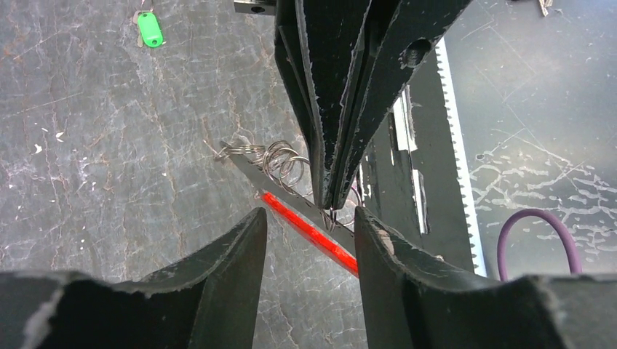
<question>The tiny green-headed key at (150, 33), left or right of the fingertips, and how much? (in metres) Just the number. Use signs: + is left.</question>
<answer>+0.195</answer>
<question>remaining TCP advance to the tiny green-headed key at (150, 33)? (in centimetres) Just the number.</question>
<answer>29.9</answer>
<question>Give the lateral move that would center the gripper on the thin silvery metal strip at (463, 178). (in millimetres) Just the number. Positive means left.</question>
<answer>-175</answer>
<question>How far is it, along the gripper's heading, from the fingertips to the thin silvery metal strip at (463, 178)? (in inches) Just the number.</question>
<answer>5.7</answer>
